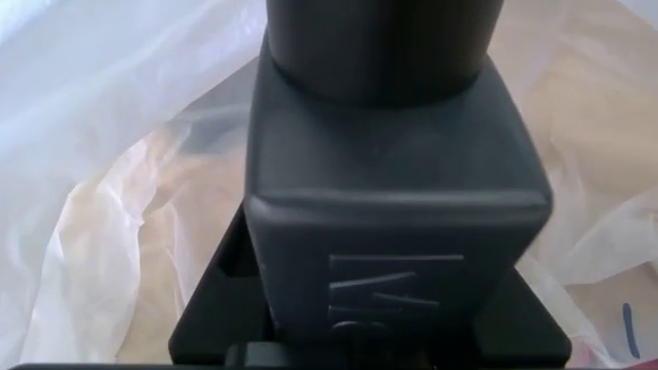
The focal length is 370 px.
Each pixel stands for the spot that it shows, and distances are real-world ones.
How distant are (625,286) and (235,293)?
0.395 ft

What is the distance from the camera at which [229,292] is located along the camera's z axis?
0.257ft

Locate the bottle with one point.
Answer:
(396,192)

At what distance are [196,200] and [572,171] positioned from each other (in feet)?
0.471

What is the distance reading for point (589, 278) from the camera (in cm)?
12.0

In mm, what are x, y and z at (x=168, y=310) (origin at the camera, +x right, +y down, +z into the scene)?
(-51, 40, 116)

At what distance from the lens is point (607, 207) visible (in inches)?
5.21

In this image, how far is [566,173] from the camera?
14.2 centimetres

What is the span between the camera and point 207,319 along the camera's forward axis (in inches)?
2.87

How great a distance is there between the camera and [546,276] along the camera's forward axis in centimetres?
12.1

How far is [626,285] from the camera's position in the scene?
0.389 feet

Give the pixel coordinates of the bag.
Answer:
(94, 146)

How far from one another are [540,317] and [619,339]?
0.060m

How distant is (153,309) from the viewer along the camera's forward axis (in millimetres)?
117

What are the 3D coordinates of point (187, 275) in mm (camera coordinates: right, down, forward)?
(-48, 30, 124)

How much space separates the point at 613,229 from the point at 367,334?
0.107 metres
